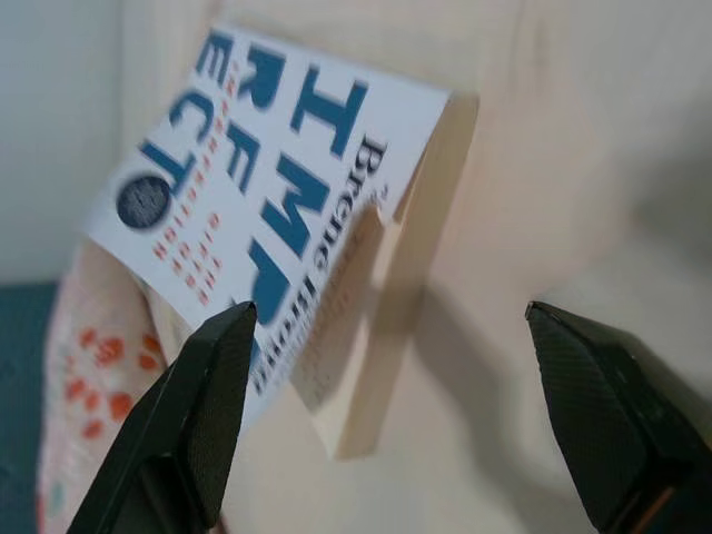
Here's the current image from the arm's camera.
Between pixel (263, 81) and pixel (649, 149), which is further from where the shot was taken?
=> pixel (263, 81)
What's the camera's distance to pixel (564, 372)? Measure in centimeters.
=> about 8.9 centimetres
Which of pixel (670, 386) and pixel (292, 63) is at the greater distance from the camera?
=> pixel (292, 63)
